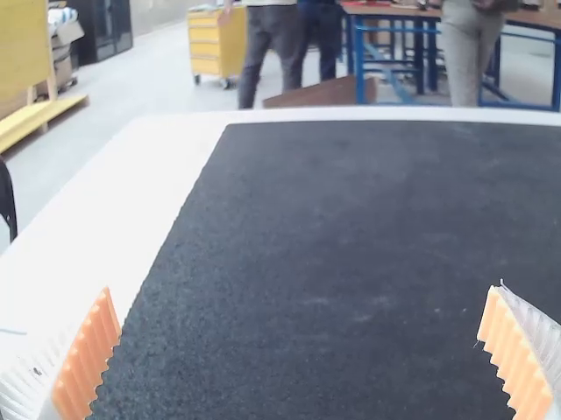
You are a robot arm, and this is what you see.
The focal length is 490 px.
Between the surface at x=145, y=172 and the surface at x=29, y=186, which is at greater depth? surface at x=29, y=186
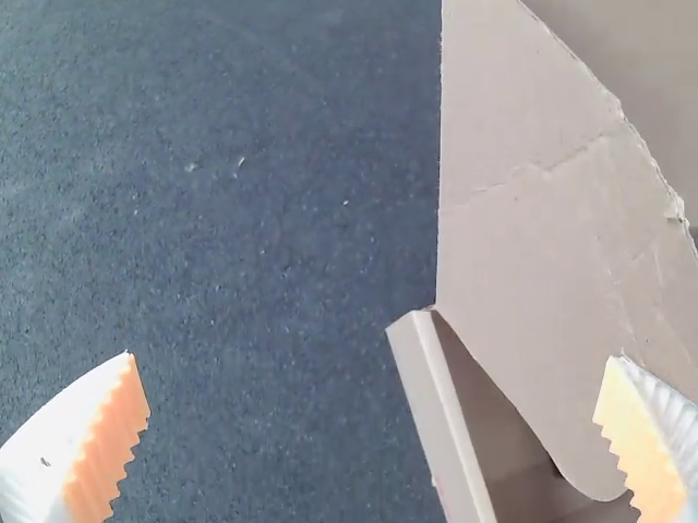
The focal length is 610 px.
Between the surface at x=255, y=321 and the surface at x=468, y=463, which is at greater depth? surface at x=255, y=321
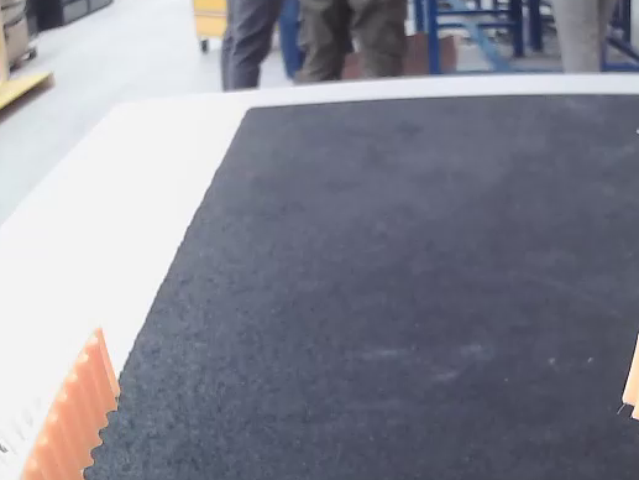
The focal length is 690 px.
Between the surface at x=156, y=52 and the surface at x=470, y=327, which is at greater depth? surface at x=156, y=52
